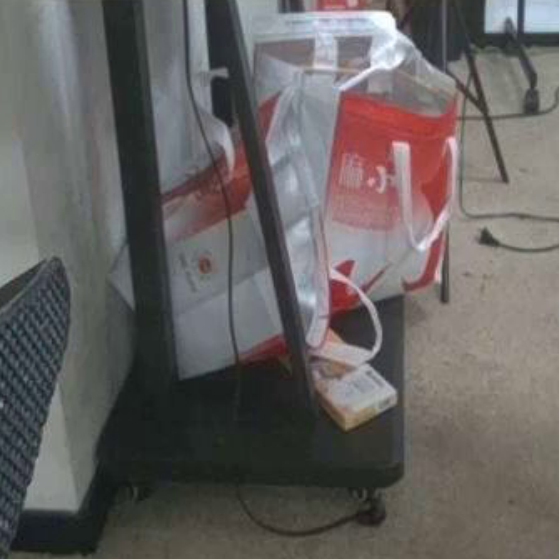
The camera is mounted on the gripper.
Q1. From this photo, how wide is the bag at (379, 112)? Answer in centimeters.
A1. approximately 23.0 centimeters

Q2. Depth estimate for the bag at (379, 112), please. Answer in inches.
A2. approximately 46.0 inches

